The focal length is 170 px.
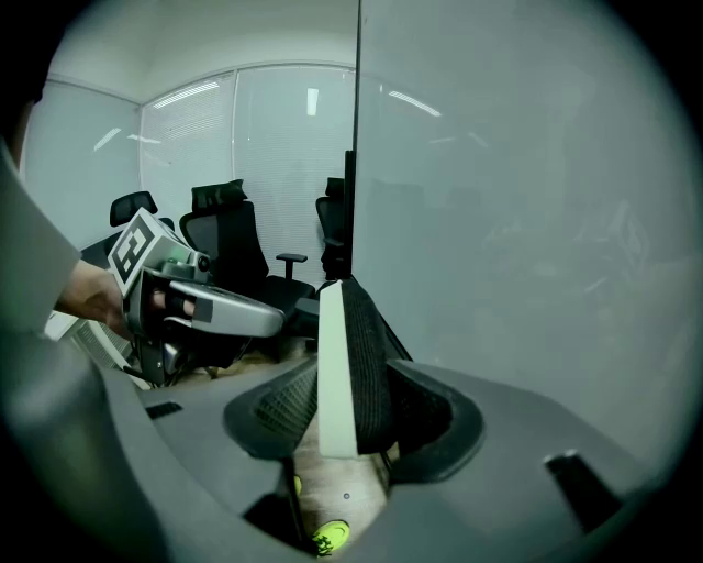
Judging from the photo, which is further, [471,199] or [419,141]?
[419,141]

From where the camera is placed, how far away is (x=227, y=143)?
2.709 ft

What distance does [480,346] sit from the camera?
4.43 inches

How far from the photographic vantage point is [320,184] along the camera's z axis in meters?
1.135

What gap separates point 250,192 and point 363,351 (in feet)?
4.554

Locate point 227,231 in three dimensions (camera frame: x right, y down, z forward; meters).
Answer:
(-0.672, -0.254, 0.757)

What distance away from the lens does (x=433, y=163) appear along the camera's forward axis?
137 millimetres

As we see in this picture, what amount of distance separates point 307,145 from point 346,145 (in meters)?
0.291

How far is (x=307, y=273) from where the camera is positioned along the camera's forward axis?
56.52 inches

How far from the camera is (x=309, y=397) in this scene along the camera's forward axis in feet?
0.282

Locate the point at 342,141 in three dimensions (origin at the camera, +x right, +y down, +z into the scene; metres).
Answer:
(-0.073, -1.018, 1.022)

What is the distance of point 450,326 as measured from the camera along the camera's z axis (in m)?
0.145

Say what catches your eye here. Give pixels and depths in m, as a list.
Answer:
- whiteboard eraser (333, 362): 0.091 m

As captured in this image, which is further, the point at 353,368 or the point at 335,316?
the point at 335,316

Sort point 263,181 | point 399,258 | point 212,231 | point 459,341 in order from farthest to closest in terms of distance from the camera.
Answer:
point 263,181, point 212,231, point 399,258, point 459,341

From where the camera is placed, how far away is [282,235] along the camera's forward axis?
124.0cm

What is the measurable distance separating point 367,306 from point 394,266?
138mm

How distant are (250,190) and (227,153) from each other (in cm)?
34.8
